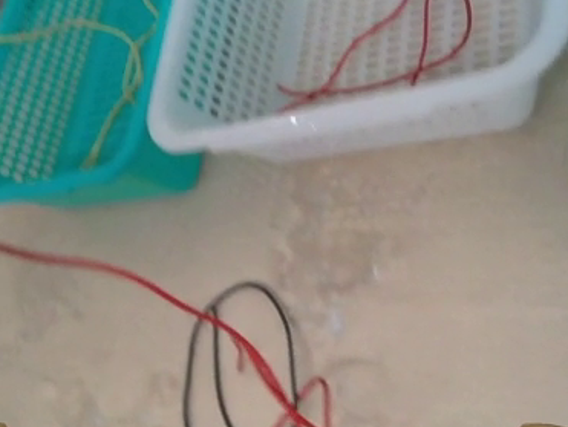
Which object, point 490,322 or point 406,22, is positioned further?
point 406,22

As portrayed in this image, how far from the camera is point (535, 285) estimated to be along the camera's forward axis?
34.1 centimetres

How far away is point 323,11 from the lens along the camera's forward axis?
50.6 cm

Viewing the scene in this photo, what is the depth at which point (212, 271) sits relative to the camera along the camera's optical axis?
473mm

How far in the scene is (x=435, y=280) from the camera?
37.3 centimetres

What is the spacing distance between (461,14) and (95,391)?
406 millimetres

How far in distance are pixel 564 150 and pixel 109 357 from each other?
1.228 feet

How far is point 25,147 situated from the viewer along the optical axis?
605 mm

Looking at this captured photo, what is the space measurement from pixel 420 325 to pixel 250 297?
0.431 ft

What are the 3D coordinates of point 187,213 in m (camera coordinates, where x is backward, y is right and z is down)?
(-0.511, -0.082, 0.000)

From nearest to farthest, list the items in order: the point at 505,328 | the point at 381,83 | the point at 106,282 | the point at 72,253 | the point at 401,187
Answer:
the point at 505,328, the point at 401,187, the point at 381,83, the point at 106,282, the point at 72,253

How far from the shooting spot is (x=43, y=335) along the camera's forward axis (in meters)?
0.555

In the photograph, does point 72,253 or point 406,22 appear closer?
point 406,22

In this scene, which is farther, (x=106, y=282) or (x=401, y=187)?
(x=106, y=282)

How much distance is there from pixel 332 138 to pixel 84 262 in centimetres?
28.6

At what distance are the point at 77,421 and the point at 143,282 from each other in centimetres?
12.8

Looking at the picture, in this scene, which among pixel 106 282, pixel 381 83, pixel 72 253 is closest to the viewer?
pixel 381 83

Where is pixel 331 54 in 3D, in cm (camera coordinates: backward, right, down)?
(-48.2, 3.7, -12.5)

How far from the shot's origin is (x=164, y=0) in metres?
0.457

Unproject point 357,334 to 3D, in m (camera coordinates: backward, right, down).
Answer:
(-0.387, 0.047, 0.078)

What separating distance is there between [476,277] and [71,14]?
0.533 m

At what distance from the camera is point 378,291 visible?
390 millimetres

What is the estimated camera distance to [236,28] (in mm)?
476
